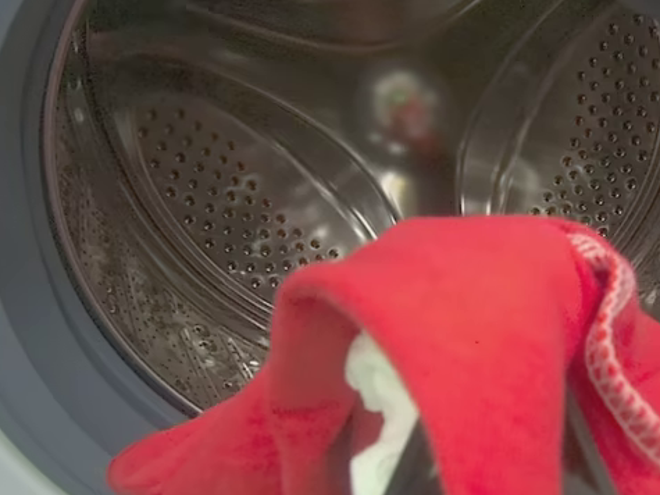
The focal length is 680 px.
The distance between the camera and the surface at <336, 141> comes out to 0.596 m.
The depth at the surface at <203, 110> is 0.607 m.
The vector from the surface at <336, 141> to the surface at <89, 415> has a length of 0.353 m.
When the surface at <89, 415> and the surface at <568, 92> are compared by distance to the camera, the closer is the surface at <89, 415>.
The surface at <207, 256> has a depth from the camera of 0.657 m.
Seen from the camera, the surface at <399, 100> lies at a depth of 0.577 m.
